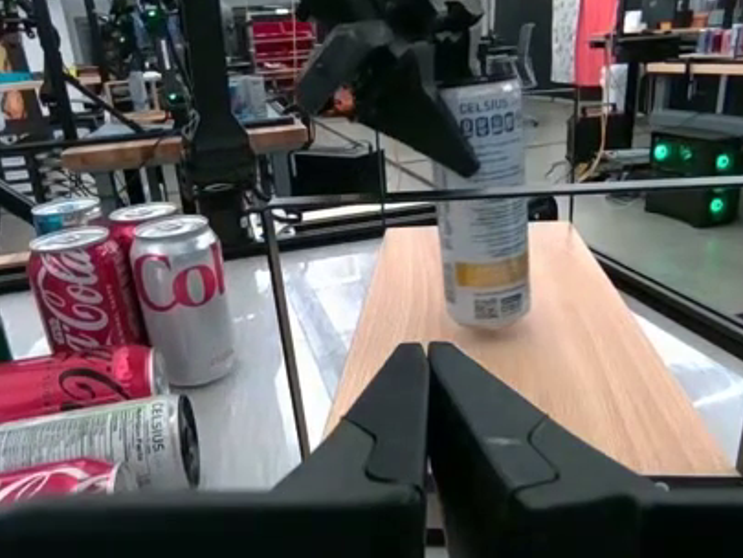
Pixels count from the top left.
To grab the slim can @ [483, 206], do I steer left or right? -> right
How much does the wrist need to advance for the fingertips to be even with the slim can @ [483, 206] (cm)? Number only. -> 25.6
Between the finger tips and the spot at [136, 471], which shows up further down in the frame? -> the spot at [136, 471]
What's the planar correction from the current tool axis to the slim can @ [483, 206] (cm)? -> 5.9 right, 2.9 down
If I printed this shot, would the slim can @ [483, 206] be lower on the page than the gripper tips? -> no
